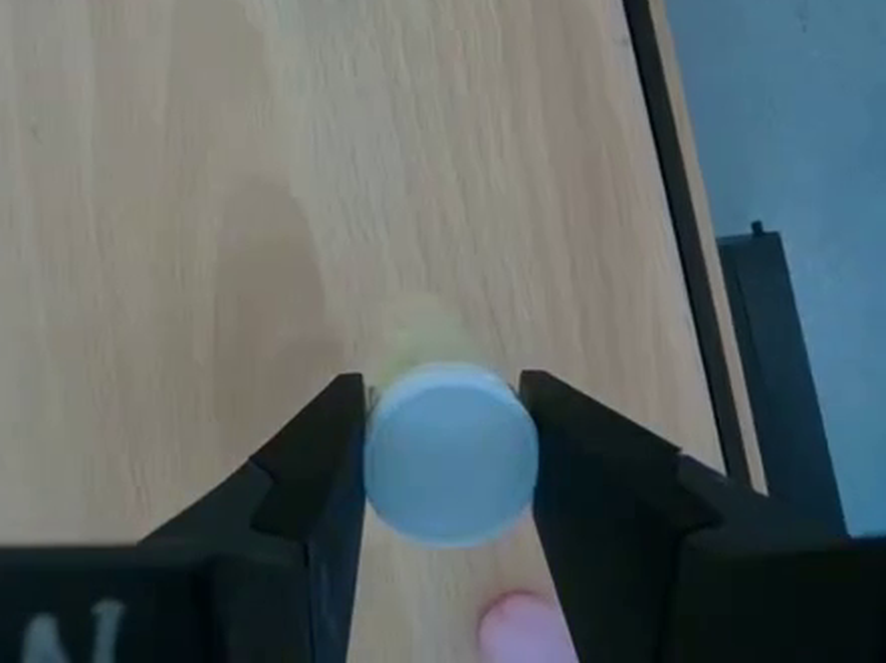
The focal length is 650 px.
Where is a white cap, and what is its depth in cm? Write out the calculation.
Pixel: (451, 445)
Endpoints: (451, 364), (451, 545)
Size in pixels = 545 - 364 = 181 px
Real size ≈ 2.5 cm
Distance = focal length × real size / size in pixels = 650 × 2.5 / 181 = 9.0 cm
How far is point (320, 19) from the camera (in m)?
0.162
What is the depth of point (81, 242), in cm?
15.7
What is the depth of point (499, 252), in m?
0.167
